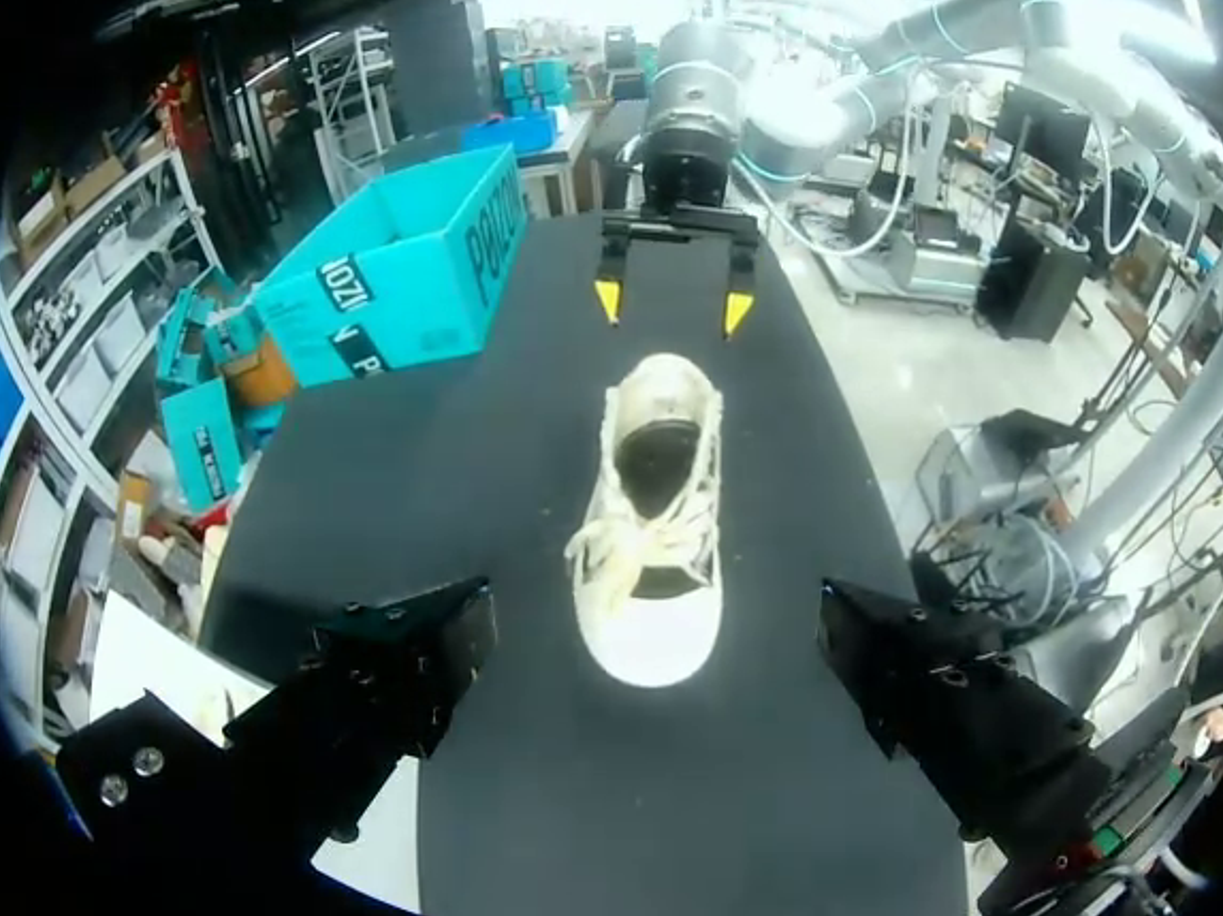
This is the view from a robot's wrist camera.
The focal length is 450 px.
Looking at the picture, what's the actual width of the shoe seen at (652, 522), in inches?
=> 3.2 inches
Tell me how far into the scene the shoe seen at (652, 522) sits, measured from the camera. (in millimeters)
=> 258 millimeters
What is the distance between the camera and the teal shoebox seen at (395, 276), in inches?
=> 15.4 inches
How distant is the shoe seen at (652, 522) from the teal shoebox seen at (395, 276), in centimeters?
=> 36.3 centimeters
